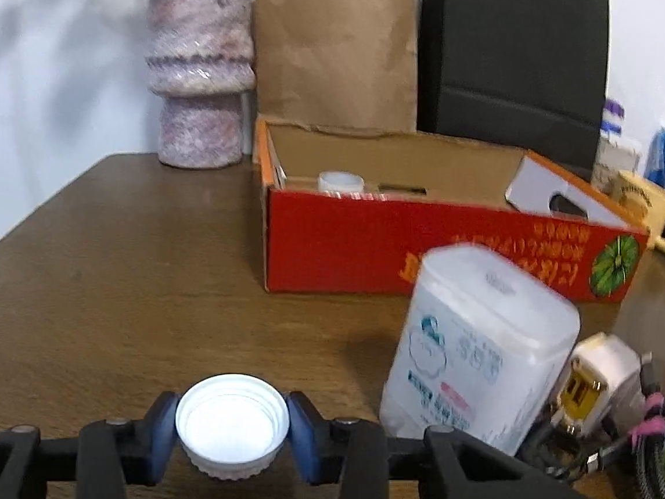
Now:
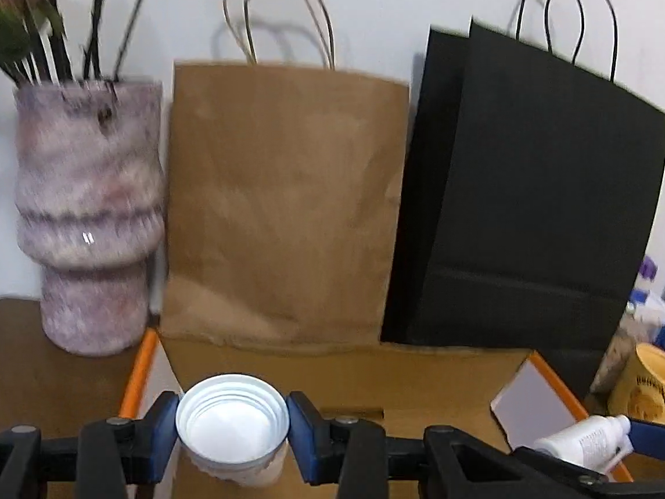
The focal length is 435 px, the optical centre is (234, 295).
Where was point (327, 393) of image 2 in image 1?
[383, 171]
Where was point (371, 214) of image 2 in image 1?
[398, 60]
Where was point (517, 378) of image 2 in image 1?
[521, 169]
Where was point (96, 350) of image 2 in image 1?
[208, 164]
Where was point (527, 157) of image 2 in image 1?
[496, 16]
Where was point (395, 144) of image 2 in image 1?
[408, 17]
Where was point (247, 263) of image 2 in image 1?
[316, 97]
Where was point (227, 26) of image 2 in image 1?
out of view
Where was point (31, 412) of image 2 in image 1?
[168, 192]
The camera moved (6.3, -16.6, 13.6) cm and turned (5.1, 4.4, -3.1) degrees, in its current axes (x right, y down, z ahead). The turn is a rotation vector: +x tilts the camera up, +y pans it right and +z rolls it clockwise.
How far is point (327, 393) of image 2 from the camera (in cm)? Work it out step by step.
In image 1: (383, 171)
Lens distortion: too large to triangulate
Depth by eye: about 33.5 cm
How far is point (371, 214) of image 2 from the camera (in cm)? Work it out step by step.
In image 1: (398, 60)
Lens distortion: too large to triangulate
Depth by eye: about 35.0 cm
